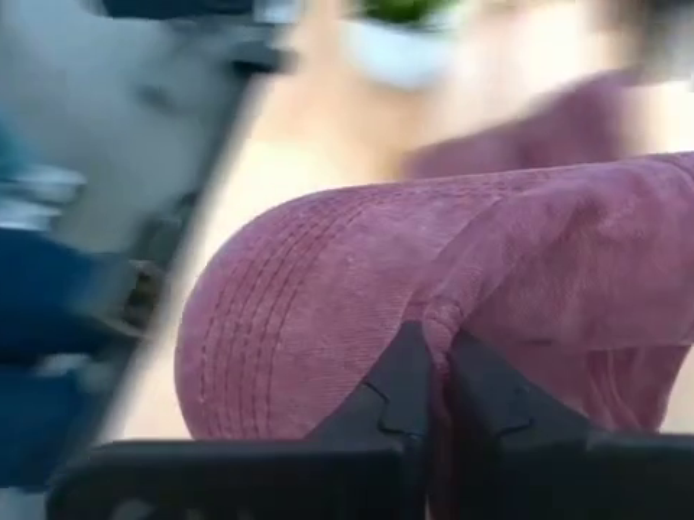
Q: I want to know how far point [392, 52] is from the camera. Measure in cm. Reply in plain English.
A: About 36.8cm from the camera.
Q: I want to know how far the stitched brim at [266, 312] is from the camera. Measure in cm. Reply in plain English.
A: About 11.8cm from the camera.
Q: I want to know how far point [534, 254] is from the camera. Measure in cm. Reply in plain English.
A: About 11.7cm from the camera.
Q: I want to know how far point [495, 278] is from the camera. Measure in cm. Reply in plain English.
A: About 10.9cm from the camera.
Q: I want to know how far point [420, 220] is from the camera. Measure in cm. Reply in plain English.
A: About 12.2cm from the camera.
Q: I want to know how far point [301, 317] is from the camera. Measure in cm. Reply in plain English.
A: About 11.6cm from the camera.
Q: Less than 50cm between the lens and point [463, 122]? True or false?
A: True.
Q: Give the 3D distance separating the stitched brim at [266, 312] and point [301, 317]. Measure in cm. Reply in plain English.
A: About 0.9cm.
